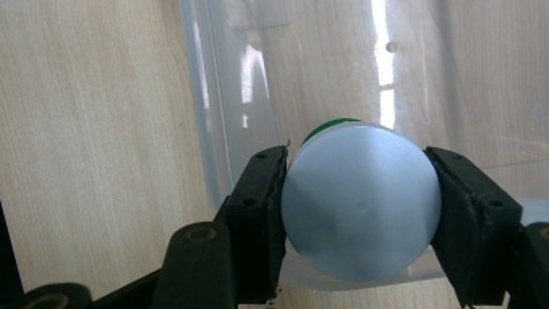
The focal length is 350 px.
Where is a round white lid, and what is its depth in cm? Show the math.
Location: (361, 185)
Endpoints: (325, 273), (395, 132)
Apparent size = sqrt((395 - 325)^2 + (273 - 132)^2) = 157 px
Physical size ≈ 3.9 cm
Depth = focal length * physical size / apparent size = 350 * 3.9 / 157 = 8.7 cm
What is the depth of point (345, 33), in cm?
18.6
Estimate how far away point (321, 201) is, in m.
0.087
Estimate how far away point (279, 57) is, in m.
0.187
